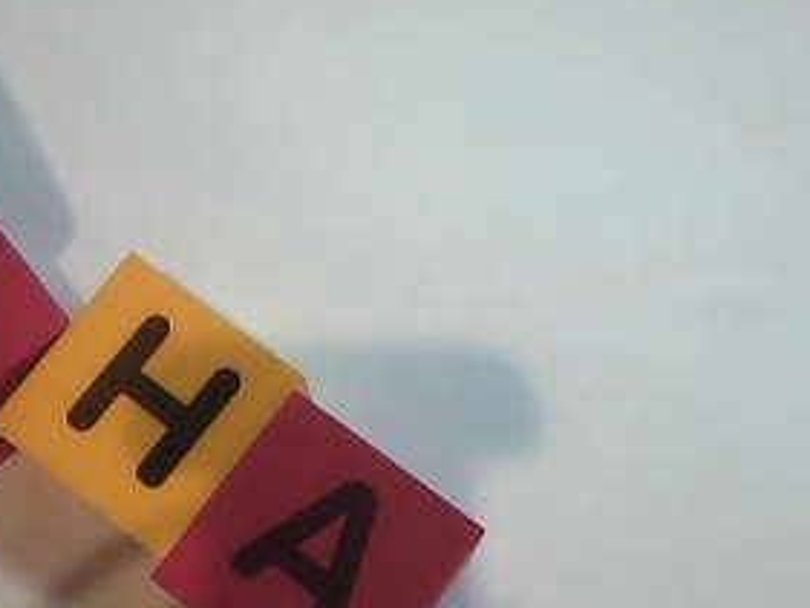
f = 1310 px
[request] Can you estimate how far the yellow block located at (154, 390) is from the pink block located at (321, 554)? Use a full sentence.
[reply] The distance separating the pink block located at (321, 554) and the yellow block located at (154, 390) is roughly 0.051m.
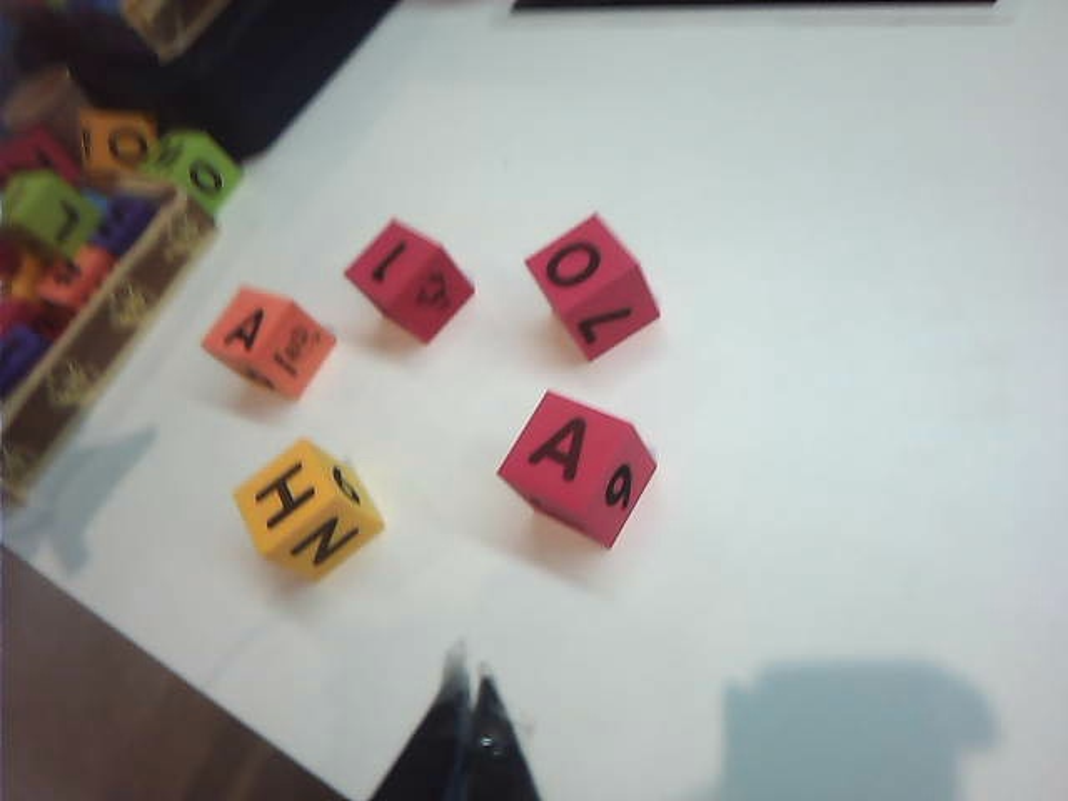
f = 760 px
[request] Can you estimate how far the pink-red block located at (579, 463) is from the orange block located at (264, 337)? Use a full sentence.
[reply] The distance separating the orange block located at (264, 337) and the pink-red block located at (579, 463) is roughly 0.238m.
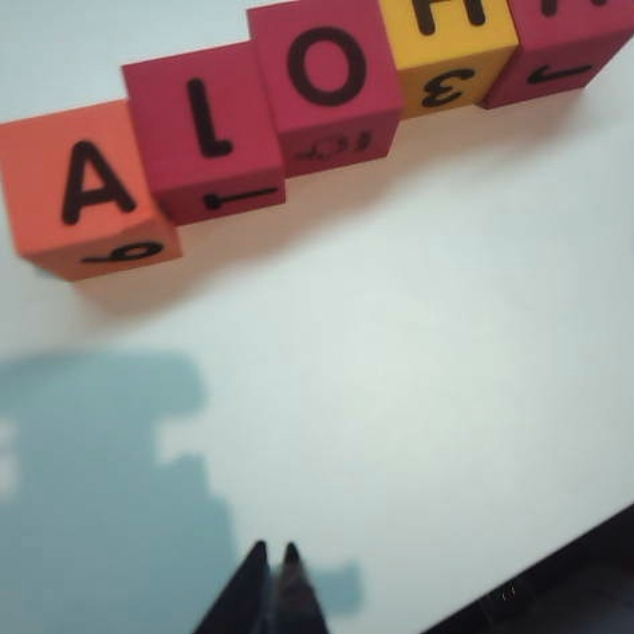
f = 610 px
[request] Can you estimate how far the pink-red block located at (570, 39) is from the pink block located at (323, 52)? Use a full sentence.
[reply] The distance separating the pink block located at (323, 52) and the pink-red block located at (570, 39) is roughly 0.096m.
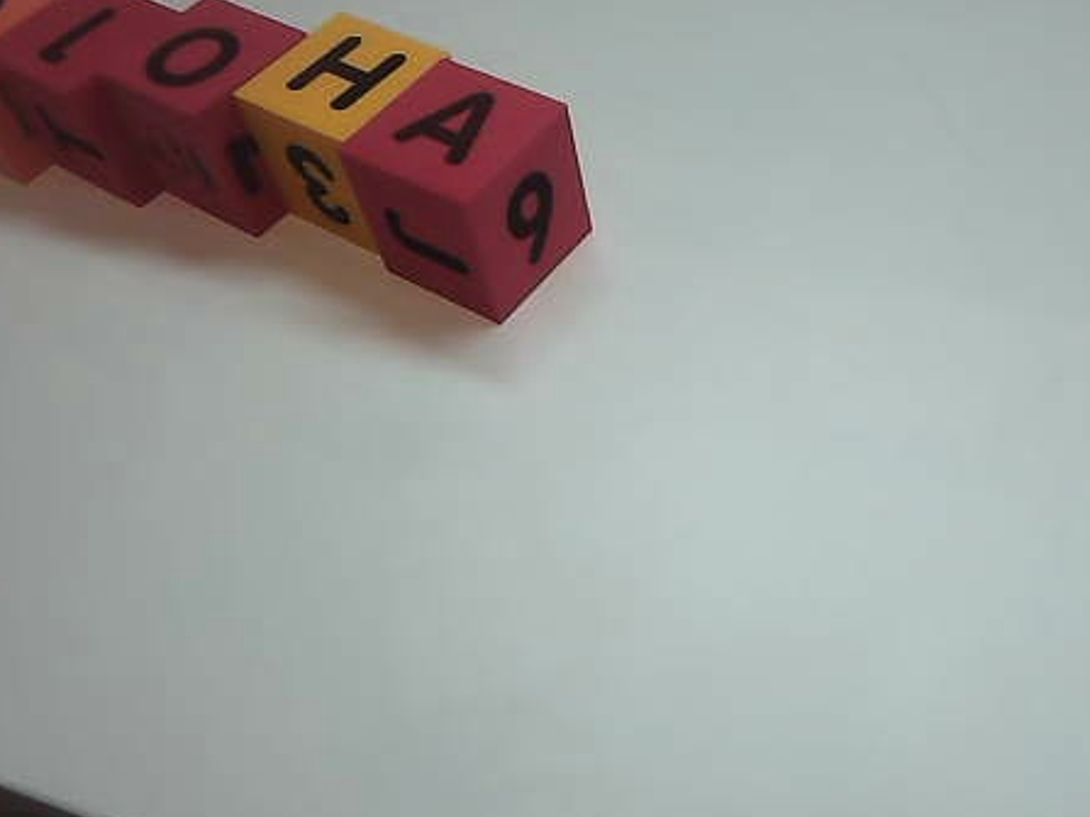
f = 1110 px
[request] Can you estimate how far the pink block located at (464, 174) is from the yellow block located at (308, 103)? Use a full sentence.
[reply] The distance separating the yellow block located at (308, 103) and the pink block located at (464, 174) is roughly 0.066m.
